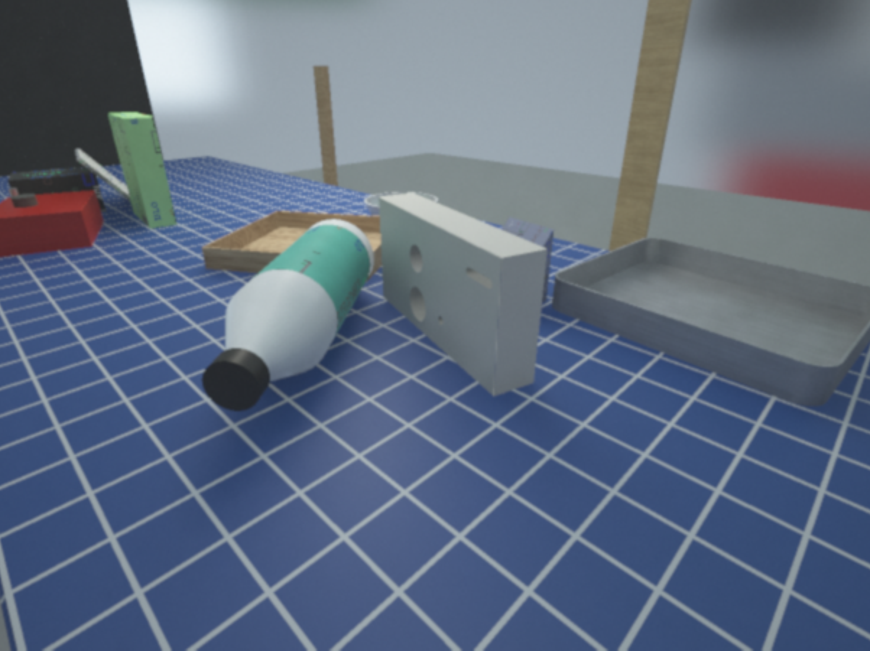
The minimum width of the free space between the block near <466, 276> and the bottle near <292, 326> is 0.9 cm.
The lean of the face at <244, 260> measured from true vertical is 0°.
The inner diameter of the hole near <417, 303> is 2.6 cm.
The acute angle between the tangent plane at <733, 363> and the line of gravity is 0°.
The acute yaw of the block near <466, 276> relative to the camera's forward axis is 29°.
